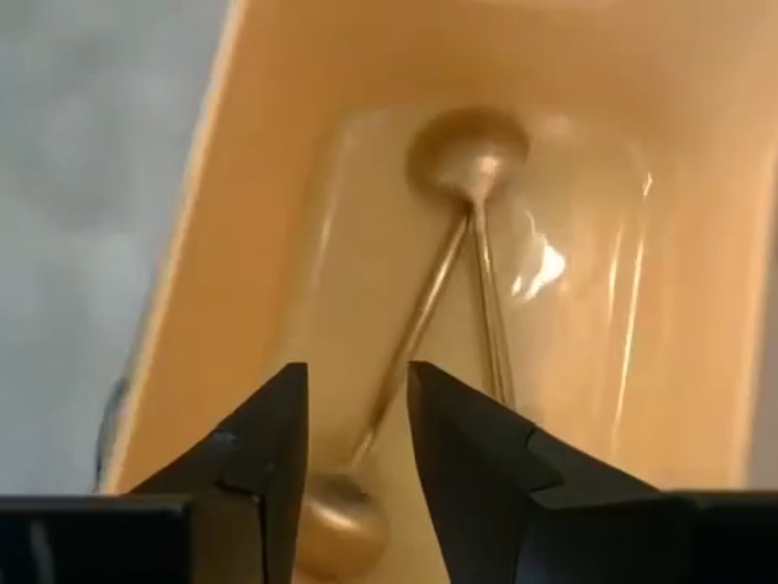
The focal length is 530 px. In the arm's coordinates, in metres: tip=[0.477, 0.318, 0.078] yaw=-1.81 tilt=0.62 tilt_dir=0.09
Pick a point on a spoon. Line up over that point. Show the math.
Spoon: at (346, 526)
Spot straight below the gripper: (390, 401)
Offset right in the picture ≈ -0.014 m
Offset up in the picture ≈ -0.036 m
Picture right, in the arm's axes = (cos(yaw), sin(yaw)) = (cos(-1.81), sin(-1.81)) = (-0.237, -0.972)
Picture up, in the arm's axes = (-sin(yaw), cos(yaw)) = (0.972, -0.237)
Move = offset right · picture right + offset up · picture up = -0.014 · (-0.237, -0.972) + (-0.036) · (0.972, -0.237) = (-0.032, 0.022) m
New position = tip + move = (0.477, 0.318) + (-0.032, 0.022) = (0.445, 0.340) m
Length of the move = √((-0.032)² + 0.022²) = 0.039 m
Already lined up (within 0.02 m)? 0.039 ≥ 0.02, so no
